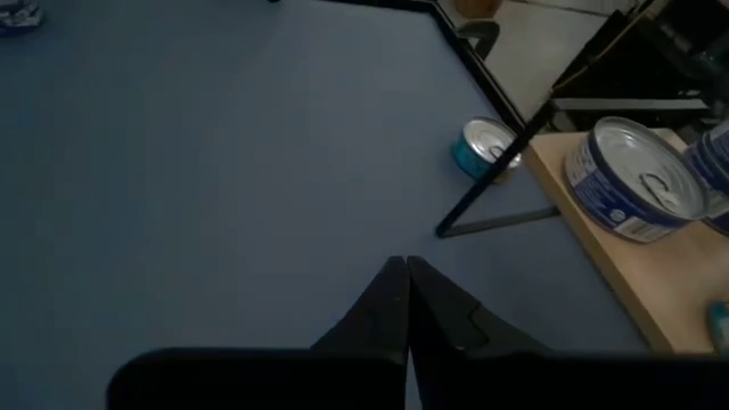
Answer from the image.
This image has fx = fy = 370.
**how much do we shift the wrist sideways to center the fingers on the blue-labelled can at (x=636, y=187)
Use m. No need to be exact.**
For the blue-labelled can at (x=636, y=187): 0.15 m right.

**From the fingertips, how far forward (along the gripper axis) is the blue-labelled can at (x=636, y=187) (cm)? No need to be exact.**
The blue-labelled can at (x=636, y=187) is 12 cm ahead.

